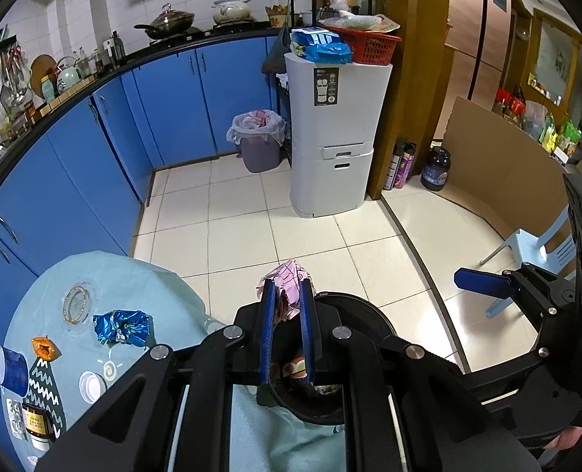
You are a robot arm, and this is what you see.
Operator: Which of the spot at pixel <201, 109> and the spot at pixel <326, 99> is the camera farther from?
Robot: spot at pixel <201, 109>
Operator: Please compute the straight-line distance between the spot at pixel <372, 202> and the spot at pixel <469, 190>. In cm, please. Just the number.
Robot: 66.9
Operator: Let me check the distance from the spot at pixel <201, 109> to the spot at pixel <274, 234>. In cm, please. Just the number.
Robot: 84.5
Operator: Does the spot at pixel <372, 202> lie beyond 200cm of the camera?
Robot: Nope.
